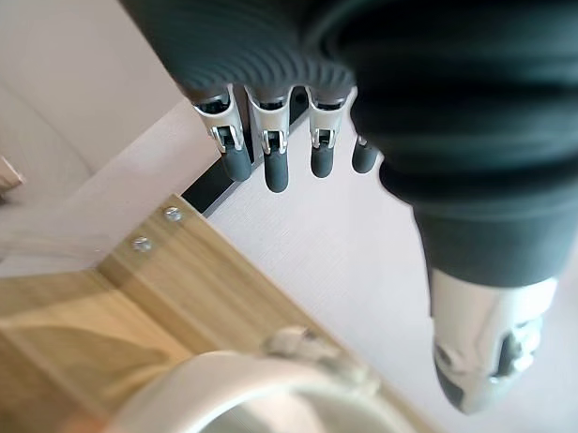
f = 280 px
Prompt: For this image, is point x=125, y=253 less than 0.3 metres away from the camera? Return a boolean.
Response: true

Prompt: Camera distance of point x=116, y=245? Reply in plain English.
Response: Point x=116, y=245 sits about 0.190 metres away.

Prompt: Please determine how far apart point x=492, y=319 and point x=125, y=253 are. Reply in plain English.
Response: Just about 0.193 metres.

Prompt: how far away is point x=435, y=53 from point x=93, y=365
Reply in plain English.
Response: Best guess: 0.165 metres.

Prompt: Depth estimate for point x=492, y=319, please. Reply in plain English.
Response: Looks like 0.068 metres.

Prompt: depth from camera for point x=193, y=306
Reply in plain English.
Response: The camera is 0.183 metres from point x=193, y=306.

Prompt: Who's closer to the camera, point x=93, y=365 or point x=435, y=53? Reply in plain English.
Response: Point x=435, y=53, by the look of it.

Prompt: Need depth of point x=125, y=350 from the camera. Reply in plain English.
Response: 0.148 metres or so.

